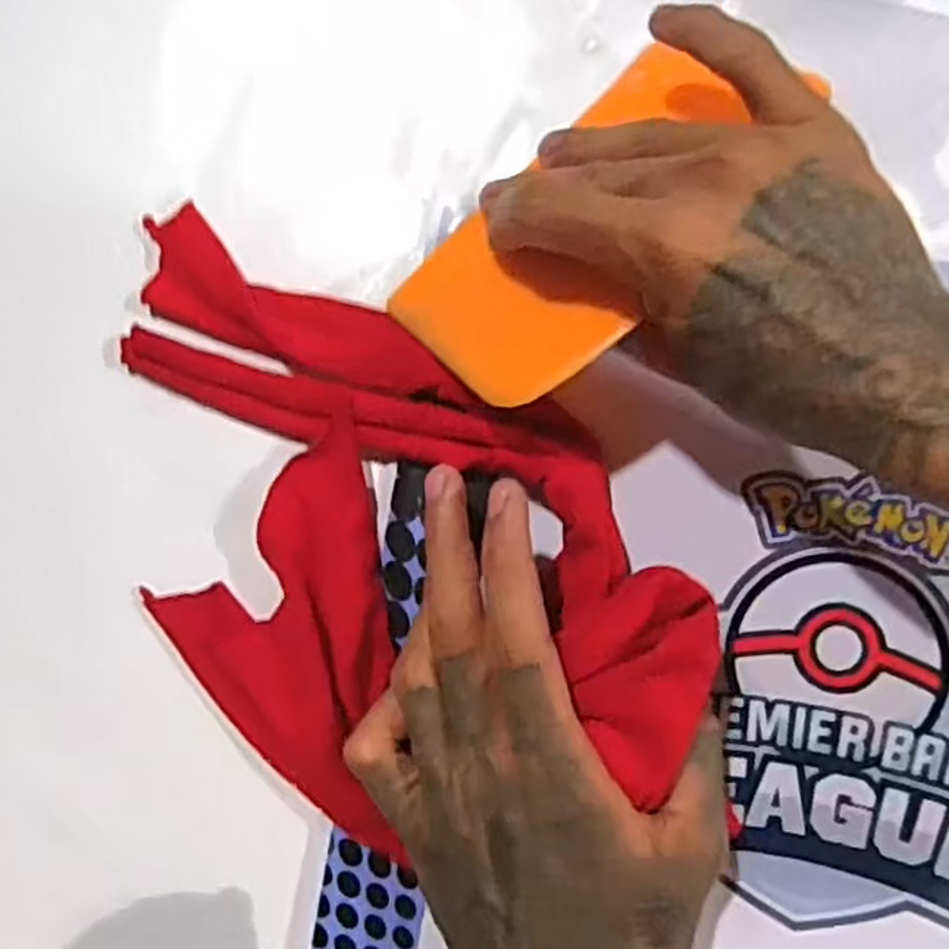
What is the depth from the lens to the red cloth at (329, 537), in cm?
31.5
